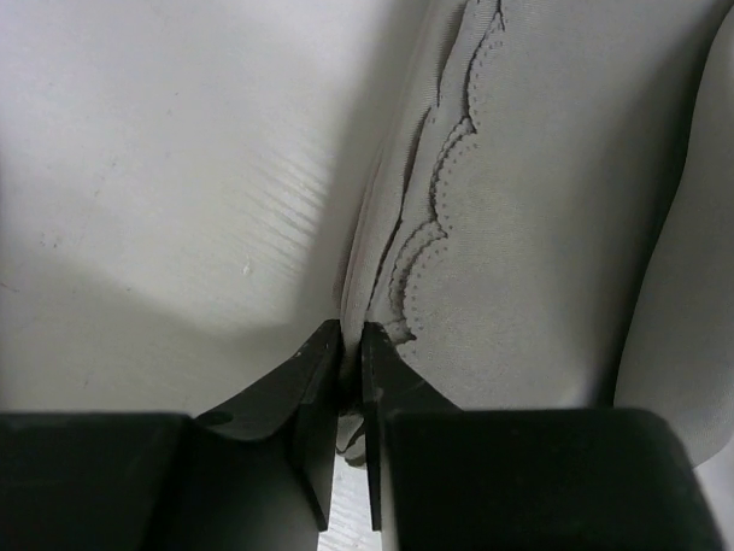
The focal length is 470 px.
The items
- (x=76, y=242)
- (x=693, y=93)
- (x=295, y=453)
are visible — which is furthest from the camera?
(x=693, y=93)

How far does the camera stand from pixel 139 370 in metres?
0.13

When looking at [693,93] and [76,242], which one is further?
[693,93]

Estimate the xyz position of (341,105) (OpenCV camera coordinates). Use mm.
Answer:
(-8, -53, 147)

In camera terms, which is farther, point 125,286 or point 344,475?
point 344,475

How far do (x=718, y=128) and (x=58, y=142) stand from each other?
19.7 cm

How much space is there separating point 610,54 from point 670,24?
26 millimetres

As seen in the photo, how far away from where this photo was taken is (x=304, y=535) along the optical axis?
0.246ft

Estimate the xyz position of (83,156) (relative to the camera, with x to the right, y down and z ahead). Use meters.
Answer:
(-0.074, -0.031, 0.124)

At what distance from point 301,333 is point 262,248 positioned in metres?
0.03

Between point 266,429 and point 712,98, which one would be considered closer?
point 266,429

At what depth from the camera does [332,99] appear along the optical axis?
14.6cm

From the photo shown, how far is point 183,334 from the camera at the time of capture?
0.14 metres

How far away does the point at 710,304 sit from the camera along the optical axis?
143 mm

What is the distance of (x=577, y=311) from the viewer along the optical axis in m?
0.17

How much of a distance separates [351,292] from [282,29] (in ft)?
0.26

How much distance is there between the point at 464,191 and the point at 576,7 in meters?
0.07

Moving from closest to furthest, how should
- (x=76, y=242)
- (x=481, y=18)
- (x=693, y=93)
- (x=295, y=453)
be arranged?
1. (x=295, y=453)
2. (x=76, y=242)
3. (x=481, y=18)
4. (x=693, y=93)

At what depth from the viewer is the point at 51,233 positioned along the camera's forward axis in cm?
12.3

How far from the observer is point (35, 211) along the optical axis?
12.2 cm

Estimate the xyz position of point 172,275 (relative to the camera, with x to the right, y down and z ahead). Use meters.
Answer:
(-0.055, 0.000, 0.134)

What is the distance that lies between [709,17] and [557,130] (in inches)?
2.84

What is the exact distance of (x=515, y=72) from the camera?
0.495 ft
